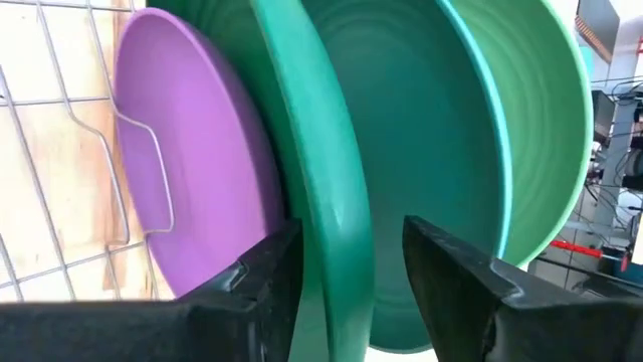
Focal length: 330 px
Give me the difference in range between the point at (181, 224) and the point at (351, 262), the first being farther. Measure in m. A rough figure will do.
0.15 m.
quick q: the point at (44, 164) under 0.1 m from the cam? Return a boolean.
False
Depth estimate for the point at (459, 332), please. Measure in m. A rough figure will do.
0.07 m.
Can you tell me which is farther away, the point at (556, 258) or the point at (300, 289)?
The point at (556, 258).
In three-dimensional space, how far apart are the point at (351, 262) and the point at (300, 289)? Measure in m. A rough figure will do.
0.02 m.
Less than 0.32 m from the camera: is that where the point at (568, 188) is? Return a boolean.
True
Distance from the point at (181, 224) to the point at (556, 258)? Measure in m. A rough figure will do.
3.20 m.
